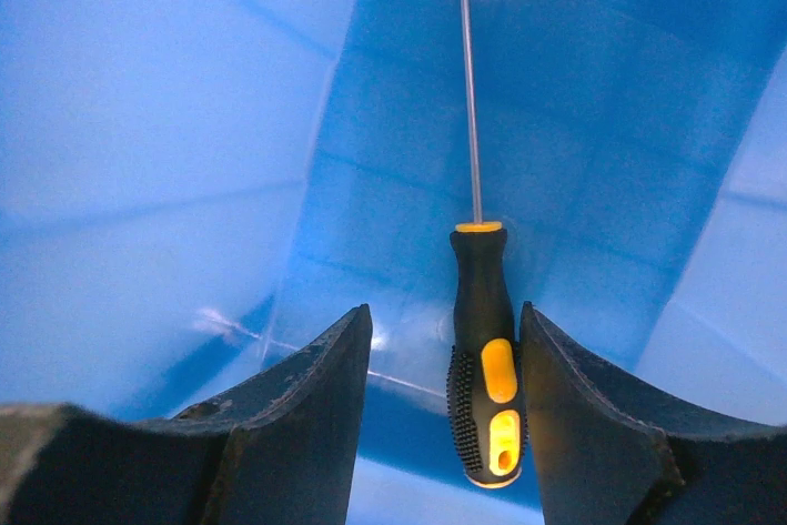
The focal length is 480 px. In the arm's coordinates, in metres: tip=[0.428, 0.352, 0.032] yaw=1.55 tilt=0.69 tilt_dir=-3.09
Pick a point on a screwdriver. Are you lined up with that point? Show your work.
Screwdriver: pixel (484, 334)
Where the gripper would land if lowered straight down: (446, 308)
Gap right in the image ≈ 0.012 m
Gap up in the image ≈ -0.001 m
Image right, in the arm's axes = (cos(yaw), sin(yaw)) = (cos(1.55), sin(1.55)) = (0.021, 1.000)
Image up, in the arm's axes = (-sin(yaw), cos(yaw)) = (-1.000, 0.021)
Move = gap right × image right + gap up × image up = 0.012 × (0.021, 1.000) + (-0.001) × (-1.000, 0.021) = (0.001, 0.012) m
New position = tip + move = (0.428, 0.352) + (0.001, 0.012) = (0.429, 0.364) m
Distance to move = √(0.001² + 0.012²) = 0.012 m
Lined up (within 0.02 m)? 0.012 < 0.02, so yes
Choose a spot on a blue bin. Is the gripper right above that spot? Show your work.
Blue bin: pixel (142, 133)
Where the gripper would land if lowered straight down: (446, 308)
Gap right in the image ≈ -0.044 m
Gap up in the image ≈ 0.052 m
Image right, in the arm's axes = (cos(yaw), sin(yaw)) = (cos(1.55), sin(1.55)) = (0.021, 1.000)
Image up, in the arm's axes = (-sin(yaw), cos(yaw)) = (-1.000, 0.021)
Move = gap right × image right + gap up × image up = -0.044 × (0.021, 1.000) + 0.052 × (-1.000, 0.021) = (-0.053, -0.043) m
New position = tip + move = (0.428, 0.352) + (-0.053, -0.043) = (0.375, 0.309) m
Distance to move = √((-0.053)² + (-0.043)²) = 0.068 m
Lined up (within 0.02 m)? 0.068 ≥ 0.02, so no
